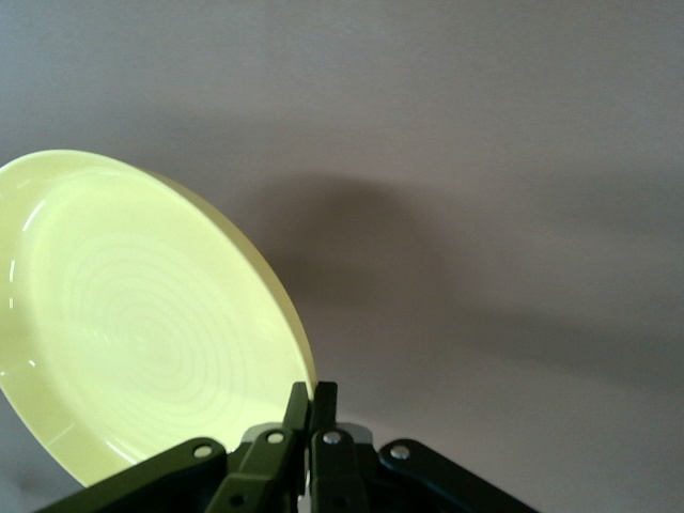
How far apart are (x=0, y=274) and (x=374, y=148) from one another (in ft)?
0.68

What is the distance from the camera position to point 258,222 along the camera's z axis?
11.69 inches

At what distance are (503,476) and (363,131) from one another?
272 millimetres

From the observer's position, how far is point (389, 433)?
0.33 m

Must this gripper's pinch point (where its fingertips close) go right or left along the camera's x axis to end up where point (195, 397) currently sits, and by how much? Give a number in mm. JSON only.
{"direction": "left", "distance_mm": 61}

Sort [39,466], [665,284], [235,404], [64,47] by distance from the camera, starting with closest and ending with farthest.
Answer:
[235,404], [665,284], [64,47], [39,466]

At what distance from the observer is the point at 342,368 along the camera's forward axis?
32.0 centimetres

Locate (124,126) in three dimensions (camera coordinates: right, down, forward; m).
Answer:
(-0.163, -0.098, 0.304)

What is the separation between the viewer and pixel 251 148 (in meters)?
0.28

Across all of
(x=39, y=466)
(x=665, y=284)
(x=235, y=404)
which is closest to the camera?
(x=235, y=404)

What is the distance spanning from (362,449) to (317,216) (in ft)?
0.60

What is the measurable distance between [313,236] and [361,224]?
0.118ft

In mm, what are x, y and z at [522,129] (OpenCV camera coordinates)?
(97, -70, 226)

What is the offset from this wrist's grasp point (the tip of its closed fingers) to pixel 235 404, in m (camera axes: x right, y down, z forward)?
(-0.039, 0.007, 0.024)

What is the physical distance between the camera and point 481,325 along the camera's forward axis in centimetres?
27.3

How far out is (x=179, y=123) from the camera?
0.948ft

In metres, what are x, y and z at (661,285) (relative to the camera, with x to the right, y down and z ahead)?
(0.179, 0.016, 0.232)

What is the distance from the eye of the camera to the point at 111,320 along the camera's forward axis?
0.646ft

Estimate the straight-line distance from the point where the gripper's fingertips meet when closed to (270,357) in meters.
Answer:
0.03

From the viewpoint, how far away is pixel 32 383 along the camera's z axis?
21.1 cm

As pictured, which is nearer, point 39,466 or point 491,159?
point 491,159

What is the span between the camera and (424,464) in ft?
0.34

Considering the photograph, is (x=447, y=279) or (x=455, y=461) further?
(x=455, y=461)

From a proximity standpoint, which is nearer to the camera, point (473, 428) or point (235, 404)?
point (235, 404)

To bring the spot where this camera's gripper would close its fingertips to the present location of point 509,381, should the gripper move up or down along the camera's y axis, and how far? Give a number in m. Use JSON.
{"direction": "down", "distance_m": 0.024}

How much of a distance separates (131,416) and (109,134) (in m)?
0.21

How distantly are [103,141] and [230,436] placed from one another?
250 mm
